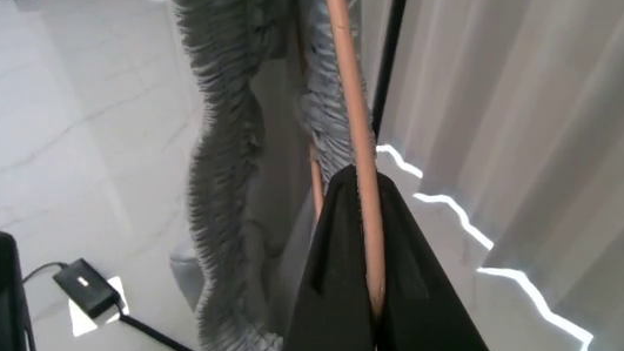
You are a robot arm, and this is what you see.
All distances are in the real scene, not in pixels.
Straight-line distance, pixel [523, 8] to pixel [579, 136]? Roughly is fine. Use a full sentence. The Euclidean distance from pixel [523, 8] to pixel [579, 136] measures 40 cm.
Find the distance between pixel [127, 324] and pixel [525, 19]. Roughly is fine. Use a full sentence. The Euclidean distance from pixel [127, 324] to pixel [525, 19] measures 147 cm.
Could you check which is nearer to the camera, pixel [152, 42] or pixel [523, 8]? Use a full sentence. Between pixel [523, 8] and pixel [152, 42], the nearer to the camera turns out to be pixel [523, 8].
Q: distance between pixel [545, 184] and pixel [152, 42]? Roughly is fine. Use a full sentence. Pixel [545, 184] and pixel [152, 42] are 236 cm apart.
